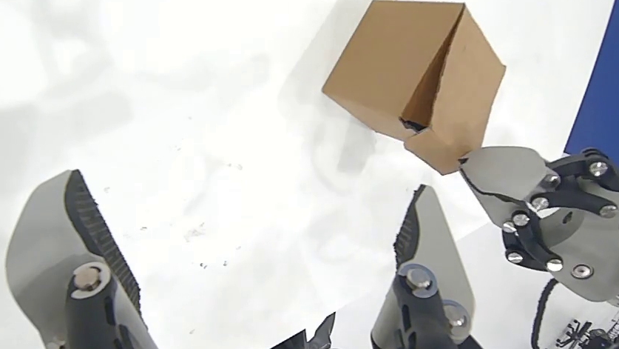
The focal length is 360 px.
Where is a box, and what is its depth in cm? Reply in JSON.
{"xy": [418, 72], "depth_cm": 22.5}
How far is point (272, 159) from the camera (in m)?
0.290
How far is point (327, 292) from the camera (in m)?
0.414
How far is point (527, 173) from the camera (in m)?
0.201
